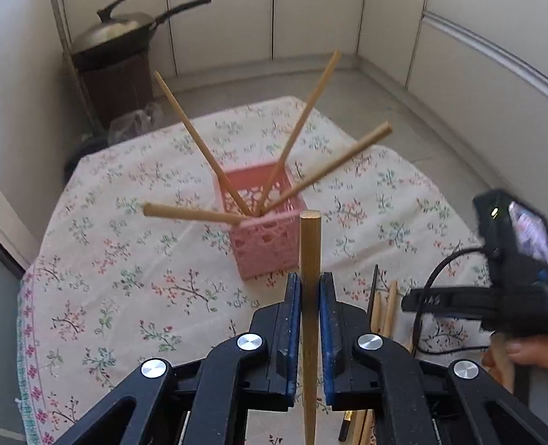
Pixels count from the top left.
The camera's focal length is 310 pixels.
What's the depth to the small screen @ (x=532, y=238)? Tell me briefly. It's 0.167 meters away.
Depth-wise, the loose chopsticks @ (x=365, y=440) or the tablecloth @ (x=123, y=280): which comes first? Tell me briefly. Should be the loose chopsticks.
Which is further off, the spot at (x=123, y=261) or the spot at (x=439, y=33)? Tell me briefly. The spot at (x=439, y=33) is deeper.
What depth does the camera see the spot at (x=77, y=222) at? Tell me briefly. The depth is 0.396 meters.
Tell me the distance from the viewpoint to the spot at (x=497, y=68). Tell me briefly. About 0.583 meters.
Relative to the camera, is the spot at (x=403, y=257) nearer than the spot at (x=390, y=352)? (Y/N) N
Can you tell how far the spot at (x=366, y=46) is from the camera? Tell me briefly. Roughly 1.158 meters from the viewpoint.
